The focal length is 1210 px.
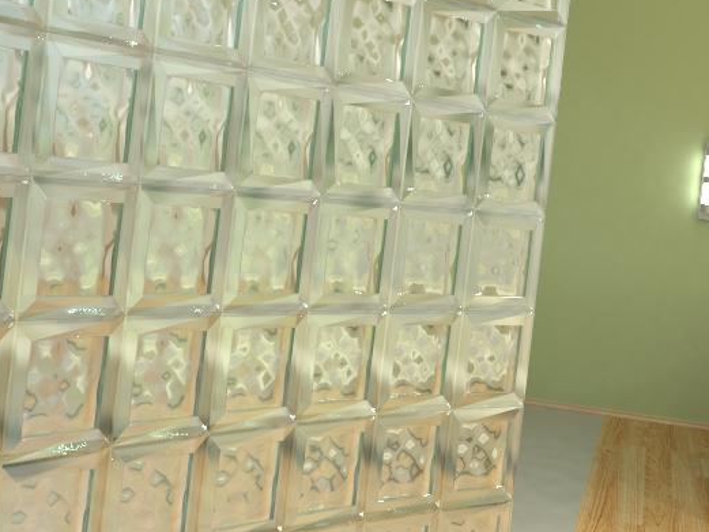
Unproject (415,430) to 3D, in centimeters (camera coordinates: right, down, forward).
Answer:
(12, 32, 238)

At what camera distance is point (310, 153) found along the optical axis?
2.11m

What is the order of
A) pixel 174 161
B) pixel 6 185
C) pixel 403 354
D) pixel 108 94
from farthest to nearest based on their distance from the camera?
1. pixel 403 354
2. pixel 174 161
3. pixel 108 94
4. pixel 6 185

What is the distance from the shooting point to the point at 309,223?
2.13 meters

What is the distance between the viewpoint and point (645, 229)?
8844 millimetres

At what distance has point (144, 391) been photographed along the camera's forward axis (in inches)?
75.7

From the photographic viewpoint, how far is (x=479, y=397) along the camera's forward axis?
247 cm

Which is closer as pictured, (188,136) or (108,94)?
(108,94)

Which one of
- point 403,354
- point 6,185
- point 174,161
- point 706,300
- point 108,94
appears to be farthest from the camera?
point 706,300

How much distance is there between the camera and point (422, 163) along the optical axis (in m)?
2.30

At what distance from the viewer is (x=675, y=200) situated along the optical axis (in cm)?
877

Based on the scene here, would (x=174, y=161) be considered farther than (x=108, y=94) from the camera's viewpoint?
Yes

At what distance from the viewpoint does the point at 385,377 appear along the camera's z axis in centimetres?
230

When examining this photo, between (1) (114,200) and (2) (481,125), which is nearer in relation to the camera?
(1) (114,200)

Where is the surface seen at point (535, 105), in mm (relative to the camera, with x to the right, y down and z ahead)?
(372, -330, 2452)

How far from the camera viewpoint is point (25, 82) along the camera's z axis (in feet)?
5.45

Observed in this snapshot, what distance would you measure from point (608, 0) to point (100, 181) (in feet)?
25.0

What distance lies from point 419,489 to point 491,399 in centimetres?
24

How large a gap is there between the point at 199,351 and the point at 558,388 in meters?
7.34

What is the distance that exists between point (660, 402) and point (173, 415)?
24.3 ft

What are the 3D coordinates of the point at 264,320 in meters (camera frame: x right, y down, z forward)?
(-0.15, 0.09, 2.08)

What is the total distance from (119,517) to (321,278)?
1.74ft

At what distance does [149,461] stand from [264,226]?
0.42m
